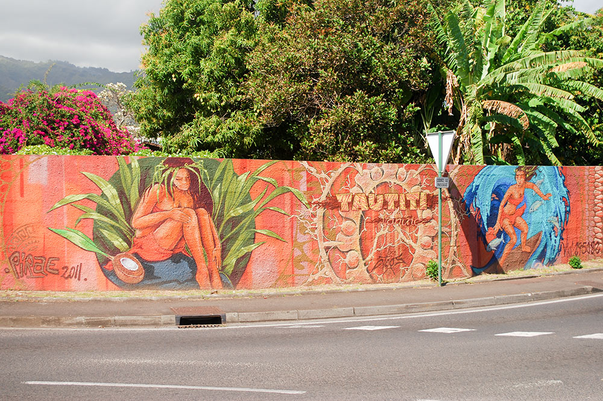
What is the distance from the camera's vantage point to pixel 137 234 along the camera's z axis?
34.7ft

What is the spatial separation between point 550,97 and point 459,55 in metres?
3.13

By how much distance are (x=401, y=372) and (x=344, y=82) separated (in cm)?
1133

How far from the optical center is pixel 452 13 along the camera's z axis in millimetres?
15086

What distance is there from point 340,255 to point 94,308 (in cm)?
521

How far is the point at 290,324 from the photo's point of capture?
350 inches

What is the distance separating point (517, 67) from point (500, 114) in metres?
1.46

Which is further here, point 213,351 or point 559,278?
point 559,278

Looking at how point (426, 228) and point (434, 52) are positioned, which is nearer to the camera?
point (426, 228)

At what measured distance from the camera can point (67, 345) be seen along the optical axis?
7203mm

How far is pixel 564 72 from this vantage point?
15344 mm

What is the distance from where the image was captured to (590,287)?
11.9 meters

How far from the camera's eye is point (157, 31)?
74.0 ft

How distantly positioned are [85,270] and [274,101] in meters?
7.82

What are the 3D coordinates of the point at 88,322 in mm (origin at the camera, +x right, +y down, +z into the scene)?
(-3390, 1947, 8516)

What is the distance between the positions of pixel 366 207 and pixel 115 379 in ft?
24.5

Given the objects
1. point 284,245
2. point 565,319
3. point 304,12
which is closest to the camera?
point 565,319

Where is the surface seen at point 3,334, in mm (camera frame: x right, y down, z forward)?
(-4316, 1942, 7766)

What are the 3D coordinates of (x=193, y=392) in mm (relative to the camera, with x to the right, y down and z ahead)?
(-1061, 1885, 5246)

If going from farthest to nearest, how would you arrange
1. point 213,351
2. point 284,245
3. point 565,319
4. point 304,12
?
point 304,12, point 284,245, point 565,319, point 213,351

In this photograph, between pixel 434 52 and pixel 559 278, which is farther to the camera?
pixel 434 52

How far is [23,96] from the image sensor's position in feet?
49.1

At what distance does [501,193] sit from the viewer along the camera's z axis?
44.9 feet
